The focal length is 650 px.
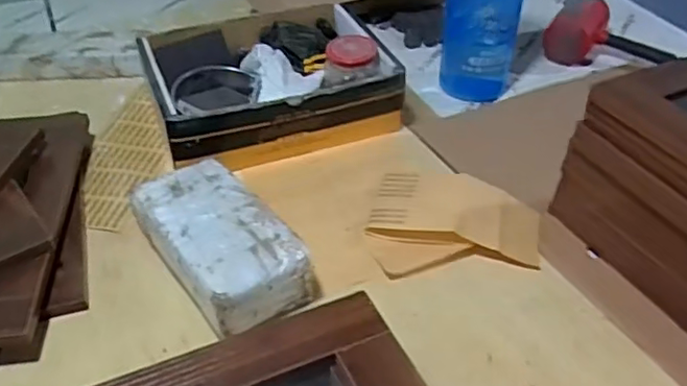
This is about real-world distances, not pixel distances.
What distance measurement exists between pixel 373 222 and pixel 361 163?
10.9 cm

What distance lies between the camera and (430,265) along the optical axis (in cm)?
68.8

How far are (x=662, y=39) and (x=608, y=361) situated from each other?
0.796m

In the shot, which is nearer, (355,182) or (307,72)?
(355,182)

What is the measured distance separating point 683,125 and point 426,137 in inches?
15.78

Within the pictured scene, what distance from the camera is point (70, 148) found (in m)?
0.770

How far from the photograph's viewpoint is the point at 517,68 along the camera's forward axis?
1.056m

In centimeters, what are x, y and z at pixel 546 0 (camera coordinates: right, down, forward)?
(39.3, -37.3, 125.9)

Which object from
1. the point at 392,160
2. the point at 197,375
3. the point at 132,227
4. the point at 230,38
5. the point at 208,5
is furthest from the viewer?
the point at 208,5

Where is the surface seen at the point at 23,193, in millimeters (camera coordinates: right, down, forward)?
(-342, 1, 694)

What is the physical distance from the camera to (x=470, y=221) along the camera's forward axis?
2.297 feet

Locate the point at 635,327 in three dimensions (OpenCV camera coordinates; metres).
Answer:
(0.282, 0.130, 0.629)

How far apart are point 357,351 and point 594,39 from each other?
0.775m

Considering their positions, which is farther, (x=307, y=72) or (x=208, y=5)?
(x=208, y=5)

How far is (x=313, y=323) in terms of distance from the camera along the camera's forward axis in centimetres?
47.6

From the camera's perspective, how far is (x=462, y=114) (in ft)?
3.127

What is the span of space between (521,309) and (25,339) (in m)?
0.459

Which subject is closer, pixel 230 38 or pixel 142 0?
pixel 230 38

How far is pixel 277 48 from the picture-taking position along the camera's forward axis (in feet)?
2.952

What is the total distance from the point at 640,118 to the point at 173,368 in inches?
18.21

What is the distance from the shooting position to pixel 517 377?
0.579 m

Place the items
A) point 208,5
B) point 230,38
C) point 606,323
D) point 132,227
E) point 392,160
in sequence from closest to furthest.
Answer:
point 606,323 < point 132,227 < point 392,160 < point 230,38 < point 208,5

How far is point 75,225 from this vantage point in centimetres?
72.5
